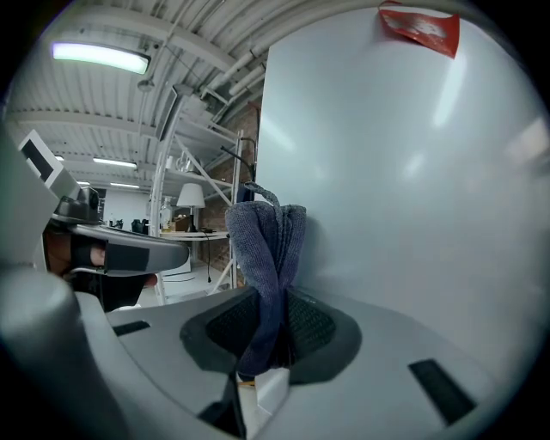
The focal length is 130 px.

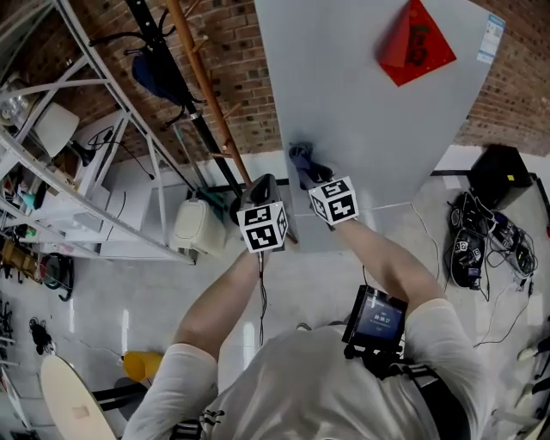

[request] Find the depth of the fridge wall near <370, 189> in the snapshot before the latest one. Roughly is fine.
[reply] 8 cm
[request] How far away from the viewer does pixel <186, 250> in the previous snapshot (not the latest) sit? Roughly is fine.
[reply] 12 cm
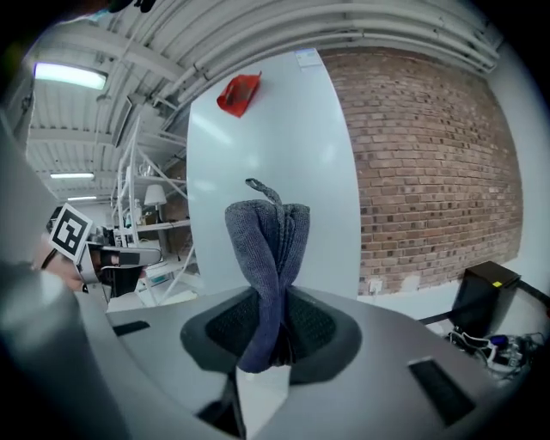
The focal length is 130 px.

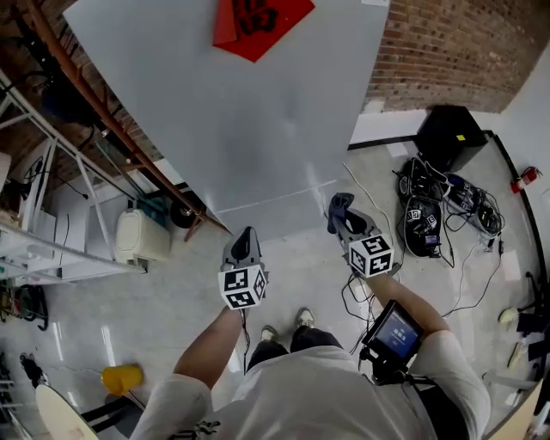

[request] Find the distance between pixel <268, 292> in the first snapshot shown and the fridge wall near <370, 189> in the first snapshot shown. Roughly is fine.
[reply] 11 cm
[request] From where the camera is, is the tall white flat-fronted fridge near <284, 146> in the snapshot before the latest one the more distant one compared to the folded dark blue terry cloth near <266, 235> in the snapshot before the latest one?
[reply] yes
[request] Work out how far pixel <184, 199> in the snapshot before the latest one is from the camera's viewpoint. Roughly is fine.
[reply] 138 cm
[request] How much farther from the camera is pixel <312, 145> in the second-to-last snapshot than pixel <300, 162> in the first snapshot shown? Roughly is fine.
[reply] 14 cm
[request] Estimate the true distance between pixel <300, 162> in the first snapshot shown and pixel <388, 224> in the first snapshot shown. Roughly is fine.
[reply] 9 cm
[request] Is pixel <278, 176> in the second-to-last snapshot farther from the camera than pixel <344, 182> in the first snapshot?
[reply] yes
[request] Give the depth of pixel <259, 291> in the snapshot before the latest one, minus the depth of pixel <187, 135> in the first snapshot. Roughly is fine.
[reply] -79 cm
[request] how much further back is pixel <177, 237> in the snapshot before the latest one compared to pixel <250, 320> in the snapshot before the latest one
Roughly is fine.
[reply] 144 cm
